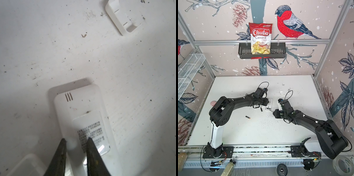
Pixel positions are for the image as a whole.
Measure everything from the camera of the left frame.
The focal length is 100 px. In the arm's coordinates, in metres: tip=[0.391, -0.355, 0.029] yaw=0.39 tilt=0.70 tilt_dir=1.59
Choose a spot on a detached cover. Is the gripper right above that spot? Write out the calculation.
Detached cover: at (123, 18)
Spot straight below the gripper: (75, 143)
Gap right in the image ≈ 0.084 m
Gap up in the image ≈ 0.159 m
Image right, in the arm's axes = (cos(yaw), sin(yaw)) = (cos(0.39), sin(0.39)) = (0.925, 0.380)
Image up, in the arm's axes = (-sin(yaw), cos(yaw)) = (-0.380, 0.925)
Move = gap right × image right + gap up × image up = 0.084 × (0.925, 0.380) + 0.159 × (-0.380, 0.925) = (0.017, 0.179) m
Target = tip + move = (0.391, -0.355) + (0.017, 0.179) = (0.408, -0.176) m
Length of the move = √(0.017² + 0.179²) = 0.180 m
Lined up (within 0.02 m)? 0.180 ≥ 0.02, so no
